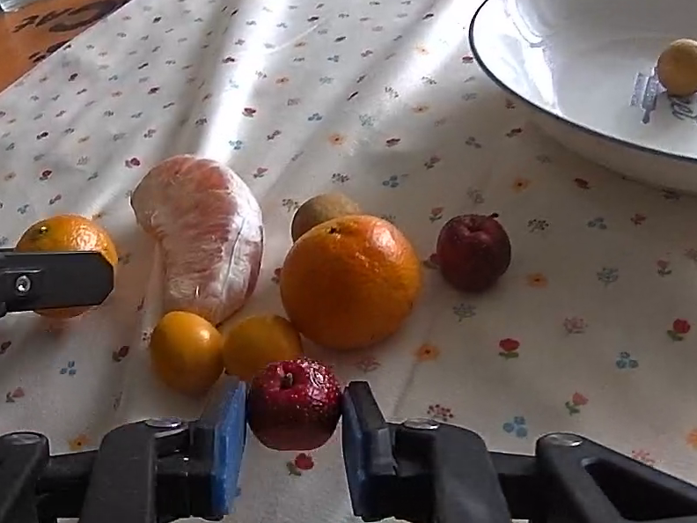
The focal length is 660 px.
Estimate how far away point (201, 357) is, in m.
0.200
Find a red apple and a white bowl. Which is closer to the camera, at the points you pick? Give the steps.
Red apple: pixel (291, 404), depth ≈ 12.6 cm
White bowl: pixel (575, 39), depth ≈ 30.8 cm
Depths: 12.6 < 30.8
Closer: red apple
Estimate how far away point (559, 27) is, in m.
0.309
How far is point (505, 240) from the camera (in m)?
0.211
